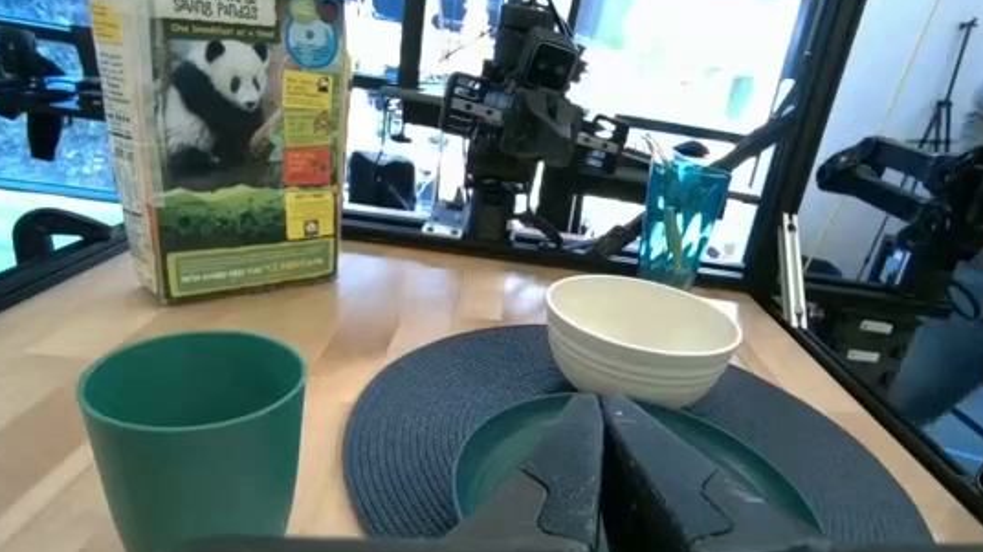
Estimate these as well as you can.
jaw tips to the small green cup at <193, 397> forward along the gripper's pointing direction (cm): 14
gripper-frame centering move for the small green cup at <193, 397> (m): left by 0.17; down by 0.07
